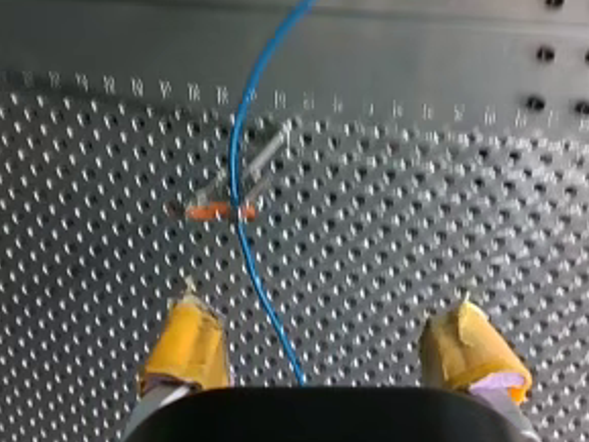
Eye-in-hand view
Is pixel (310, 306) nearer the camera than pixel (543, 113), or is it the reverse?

It looks like pixel (543, 113) is nearer.

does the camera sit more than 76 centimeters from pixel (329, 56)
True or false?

false

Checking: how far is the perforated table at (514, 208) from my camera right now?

The depth is 41.7 centimeters.

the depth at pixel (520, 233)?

Pixel (520, 233) sits about 42.2 centimeters away.

